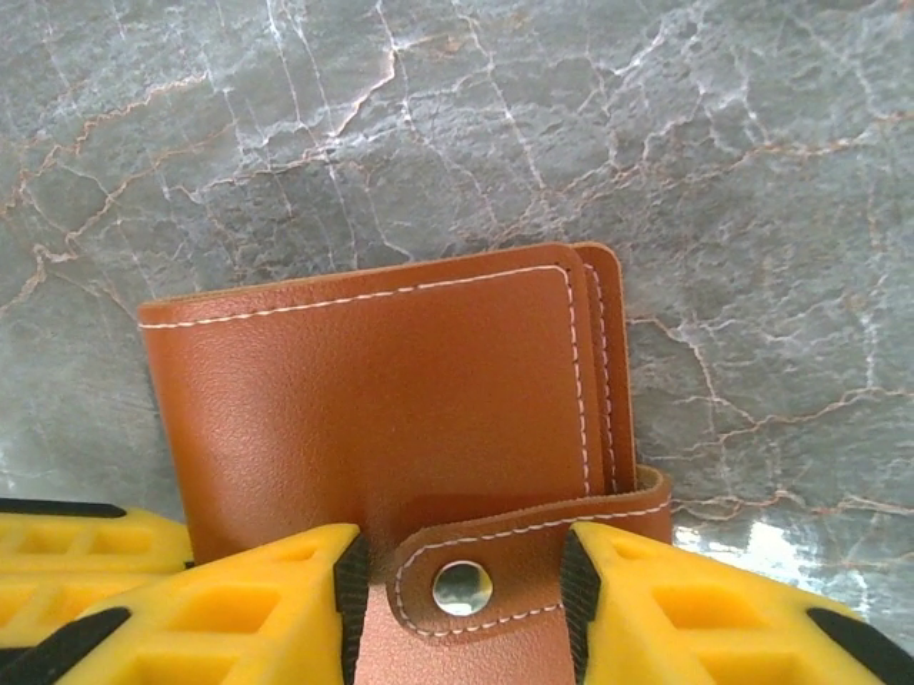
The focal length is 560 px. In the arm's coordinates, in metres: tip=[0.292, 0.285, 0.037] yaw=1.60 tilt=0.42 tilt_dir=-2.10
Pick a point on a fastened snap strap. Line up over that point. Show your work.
Fastened snap strap: pixel (464, 588)
Spot straight below the gripper: (465, 547)
Error right in the image ≈ 0.002 m
Error up in the image ≈ -0.004 m
Image right, in the arm's axes = (cos(yaw), sin(yaw)) = (cos(1.60), sin(1.60)) = (-0.029, 1.000)
Image up, in the arm's axes = (-sin(yaw), cos(yaw)) = (-1.000, -0.029)
Move = error right × image right + error up × image up = 0.002 × (-0.029, 1.000) + (-0.004) × (-1.000, -0.029) = (0.004, 0.002) m
Goal = tip + move = (0.292, 0.285) + (0.004, 0.002) = (0.296, 0.287) m
Length of the move = √(0.004² + 0.002²) = 0.004 m
Lined up before moving (within 0.02 m)? 0.004 < 0.02, so yes
